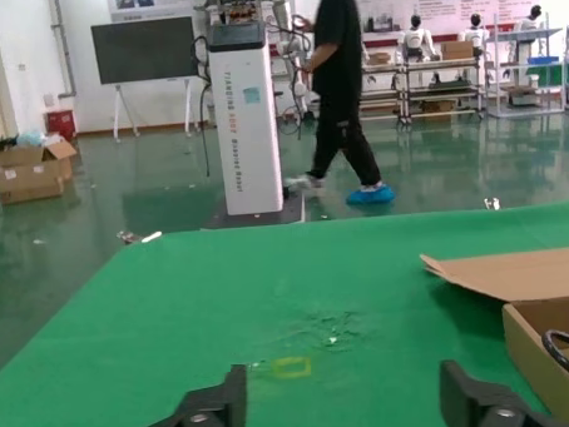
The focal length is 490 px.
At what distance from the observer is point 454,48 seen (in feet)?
18.465

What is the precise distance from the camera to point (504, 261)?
68.9cm

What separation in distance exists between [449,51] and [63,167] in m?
4.388

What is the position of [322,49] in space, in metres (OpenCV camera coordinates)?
(0.219, -0.936, 2.752)

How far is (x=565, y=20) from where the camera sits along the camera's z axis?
596.5 centimetres

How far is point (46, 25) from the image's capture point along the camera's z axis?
6.515 m

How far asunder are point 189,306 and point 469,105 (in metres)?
5.763

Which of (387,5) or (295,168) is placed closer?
(295,168)

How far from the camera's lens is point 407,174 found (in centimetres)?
383.4

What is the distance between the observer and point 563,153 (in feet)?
12.804

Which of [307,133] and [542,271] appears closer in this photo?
[542,271]

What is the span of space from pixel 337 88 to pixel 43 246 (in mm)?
2095

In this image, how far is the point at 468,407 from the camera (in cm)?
14.6

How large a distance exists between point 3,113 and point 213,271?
6268 millimetres

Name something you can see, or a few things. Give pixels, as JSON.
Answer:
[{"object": "squarish box", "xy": [562, 323]}]

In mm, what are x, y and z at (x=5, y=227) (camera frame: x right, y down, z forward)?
(-2009, 96, 3628)

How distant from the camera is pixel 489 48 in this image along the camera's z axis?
586.2 cm

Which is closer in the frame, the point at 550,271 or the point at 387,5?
the point at 550,271
